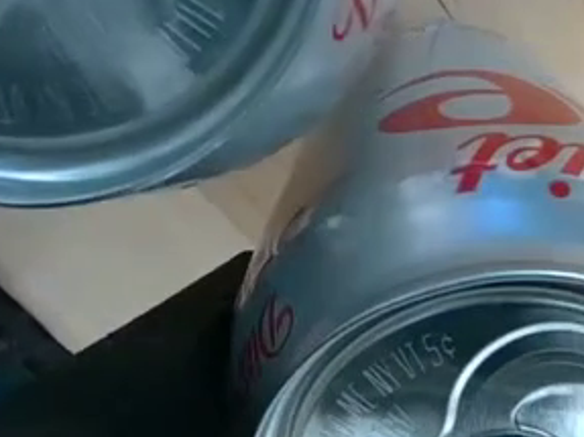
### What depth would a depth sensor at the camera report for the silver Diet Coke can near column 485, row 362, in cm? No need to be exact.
6

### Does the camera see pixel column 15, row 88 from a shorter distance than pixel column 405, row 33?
yes

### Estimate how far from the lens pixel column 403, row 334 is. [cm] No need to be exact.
7

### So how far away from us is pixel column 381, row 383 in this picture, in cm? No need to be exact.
7

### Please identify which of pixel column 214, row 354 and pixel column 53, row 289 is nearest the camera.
pixel column 214, row 354

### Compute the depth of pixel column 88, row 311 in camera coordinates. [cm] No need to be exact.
21

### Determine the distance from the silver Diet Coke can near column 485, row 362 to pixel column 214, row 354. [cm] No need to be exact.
3

